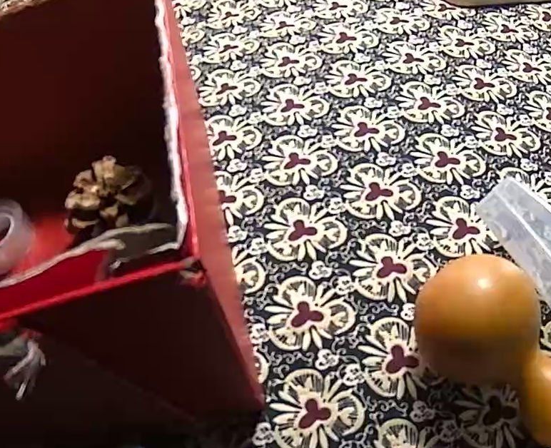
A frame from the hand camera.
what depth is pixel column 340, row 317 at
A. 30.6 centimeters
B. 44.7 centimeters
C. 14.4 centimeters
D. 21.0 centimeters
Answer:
D.
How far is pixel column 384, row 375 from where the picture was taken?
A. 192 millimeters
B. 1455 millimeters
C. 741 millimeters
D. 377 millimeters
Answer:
A.
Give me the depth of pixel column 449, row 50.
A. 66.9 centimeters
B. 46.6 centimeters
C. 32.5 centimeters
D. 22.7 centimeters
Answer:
C.
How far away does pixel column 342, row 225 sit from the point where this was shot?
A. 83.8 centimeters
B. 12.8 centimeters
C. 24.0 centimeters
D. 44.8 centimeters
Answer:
C.
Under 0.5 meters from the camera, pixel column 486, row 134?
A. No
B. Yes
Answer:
B.
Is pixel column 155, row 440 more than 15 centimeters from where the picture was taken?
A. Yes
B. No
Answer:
A.
